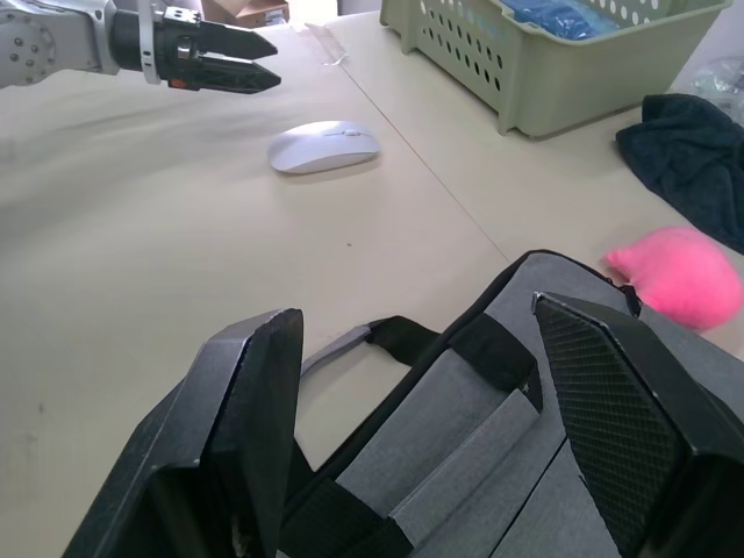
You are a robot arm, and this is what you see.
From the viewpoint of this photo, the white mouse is 450 millimeters away.
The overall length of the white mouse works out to 107 millimeters.
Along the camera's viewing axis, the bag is 226 millimeters out.
